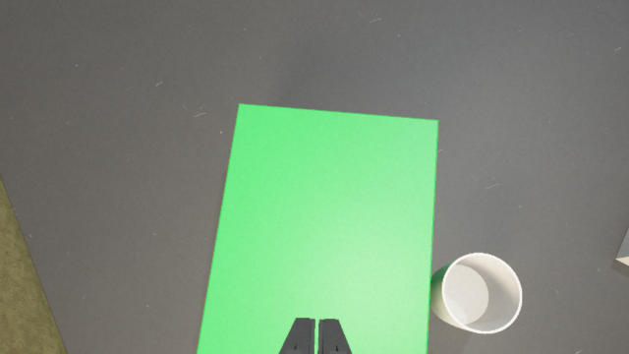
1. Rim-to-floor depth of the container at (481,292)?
5 centimetres
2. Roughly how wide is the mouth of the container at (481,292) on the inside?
4 centimetres
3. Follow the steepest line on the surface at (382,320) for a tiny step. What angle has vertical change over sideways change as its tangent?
0 deg
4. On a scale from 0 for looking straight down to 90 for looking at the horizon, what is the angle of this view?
16 deg
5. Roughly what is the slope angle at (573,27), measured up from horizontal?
0 deg
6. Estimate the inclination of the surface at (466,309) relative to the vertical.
90 deg
